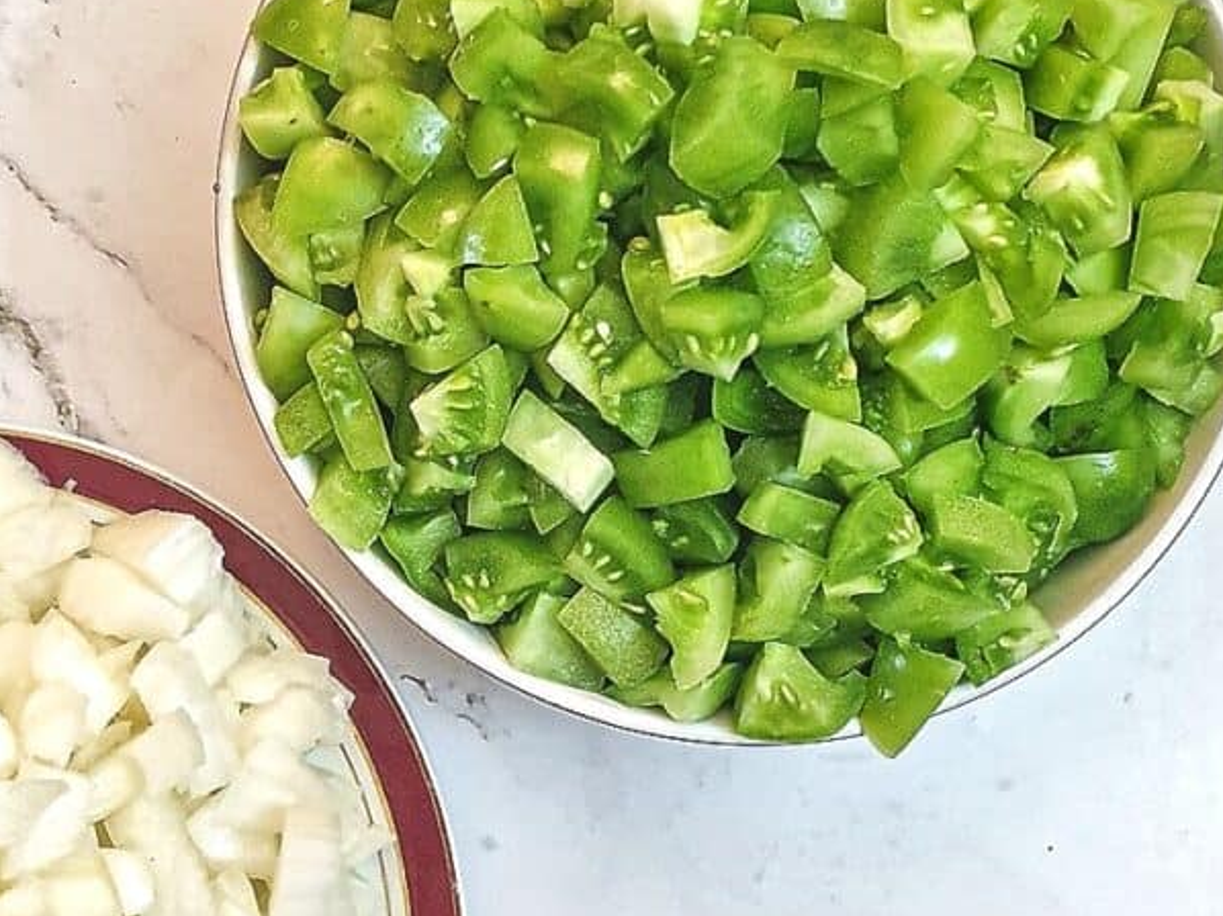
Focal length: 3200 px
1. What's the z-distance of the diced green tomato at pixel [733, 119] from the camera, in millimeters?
646 mm.
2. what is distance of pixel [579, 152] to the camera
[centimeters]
65.8 cm.
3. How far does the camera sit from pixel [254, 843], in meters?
0.740 m.
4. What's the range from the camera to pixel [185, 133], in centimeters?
80.8 cm.
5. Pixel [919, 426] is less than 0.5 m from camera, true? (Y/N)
N.
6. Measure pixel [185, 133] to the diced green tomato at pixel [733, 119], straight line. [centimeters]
20.2 cm.
